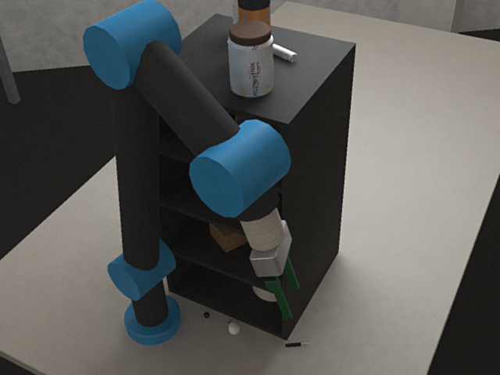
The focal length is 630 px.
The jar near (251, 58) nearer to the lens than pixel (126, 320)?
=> Yep.
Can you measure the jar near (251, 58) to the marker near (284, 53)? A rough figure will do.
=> ~17 centimeters
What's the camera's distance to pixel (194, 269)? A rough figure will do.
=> About 163 centimeters.
